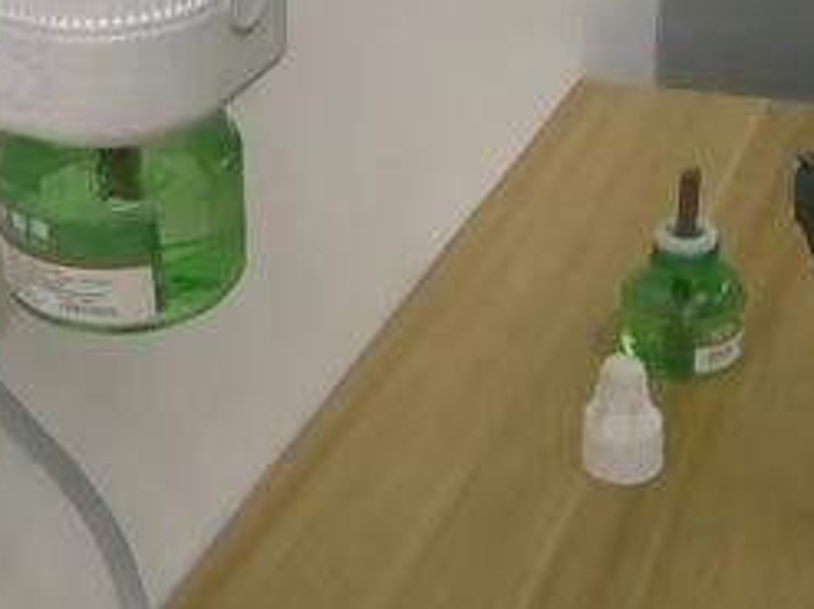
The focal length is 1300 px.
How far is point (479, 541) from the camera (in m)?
0.406
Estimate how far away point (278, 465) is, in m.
0.442
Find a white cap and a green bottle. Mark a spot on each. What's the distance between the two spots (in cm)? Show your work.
White cap: at (624, 429), depth: about 41.6 cm
Green bottle: at (683, 301), depth: about 44.9 cm
Difference in the image plane: about 4.9 cm
Depth difference = 44.9 - 41.6 = 3.3 cm
Straight-line distance = sqrt(difference in the image plane^2 + depth difference^2) = sqrt(4.9^2 + 3.3^2) = 5.9 cm
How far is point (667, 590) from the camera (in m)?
0.384
